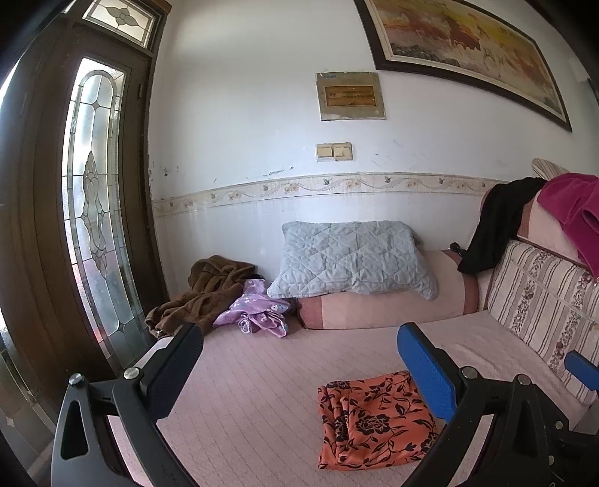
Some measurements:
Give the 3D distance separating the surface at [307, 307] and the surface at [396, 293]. 34.8 cm
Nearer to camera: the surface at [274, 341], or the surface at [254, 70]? the surface at [274, 341]
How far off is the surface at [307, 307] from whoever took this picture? 88.7 cm
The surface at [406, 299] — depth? 80.4 cm
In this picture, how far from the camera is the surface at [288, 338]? 80.4 cm
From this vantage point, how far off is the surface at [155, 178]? 109.7 cm
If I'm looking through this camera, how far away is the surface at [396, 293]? 80.9 cm
